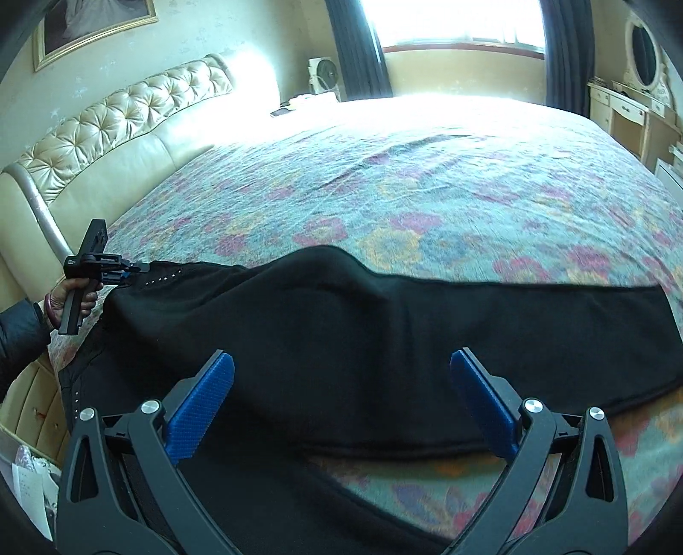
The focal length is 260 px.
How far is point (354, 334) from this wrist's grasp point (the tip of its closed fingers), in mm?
64

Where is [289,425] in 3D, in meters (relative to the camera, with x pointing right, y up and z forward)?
(-0.037, -0.100, 0.155)

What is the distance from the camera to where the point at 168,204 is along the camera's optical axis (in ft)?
2.182

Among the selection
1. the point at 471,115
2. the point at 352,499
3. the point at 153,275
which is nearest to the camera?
the point at 352,499

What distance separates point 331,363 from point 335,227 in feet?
0.712

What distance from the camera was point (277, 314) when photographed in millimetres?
212

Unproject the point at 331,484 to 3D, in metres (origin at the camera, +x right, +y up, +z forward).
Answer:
(-0.008, -0.140, 0.136)

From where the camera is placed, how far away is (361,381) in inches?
6.78

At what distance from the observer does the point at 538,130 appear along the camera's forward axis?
21.27 inches

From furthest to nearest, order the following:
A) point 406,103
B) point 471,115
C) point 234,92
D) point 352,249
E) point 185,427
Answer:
point 234,92 > point 406,103 > point 471,115 > point 352,249 > point 185,427

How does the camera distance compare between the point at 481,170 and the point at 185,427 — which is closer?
the point at 185,427

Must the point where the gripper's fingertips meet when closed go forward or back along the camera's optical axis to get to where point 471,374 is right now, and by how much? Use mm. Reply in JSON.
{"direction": "back", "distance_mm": 41}

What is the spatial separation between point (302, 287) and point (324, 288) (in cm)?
2.0

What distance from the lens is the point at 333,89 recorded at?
7.184 feet

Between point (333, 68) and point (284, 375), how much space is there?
2.927 m

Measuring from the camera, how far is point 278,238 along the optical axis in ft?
1.200

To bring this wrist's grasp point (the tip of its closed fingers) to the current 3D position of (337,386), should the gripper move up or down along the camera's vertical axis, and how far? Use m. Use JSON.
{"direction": "down", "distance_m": 0.040}

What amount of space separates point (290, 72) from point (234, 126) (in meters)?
1.301

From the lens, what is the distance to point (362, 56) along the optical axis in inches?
79.79

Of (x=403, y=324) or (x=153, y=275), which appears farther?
(x=153, y=275)

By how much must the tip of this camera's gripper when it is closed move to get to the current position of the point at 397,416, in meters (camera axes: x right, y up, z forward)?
(0.035, -0.057, 0.026)

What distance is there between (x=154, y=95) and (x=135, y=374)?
53.57 inches

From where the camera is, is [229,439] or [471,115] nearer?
[229,439]

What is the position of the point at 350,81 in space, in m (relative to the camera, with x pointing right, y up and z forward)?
(0.066, 2.118, 2.287)

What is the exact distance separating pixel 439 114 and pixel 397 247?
717 millimetres

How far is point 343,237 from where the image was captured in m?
0.336

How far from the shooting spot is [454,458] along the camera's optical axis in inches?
5.35
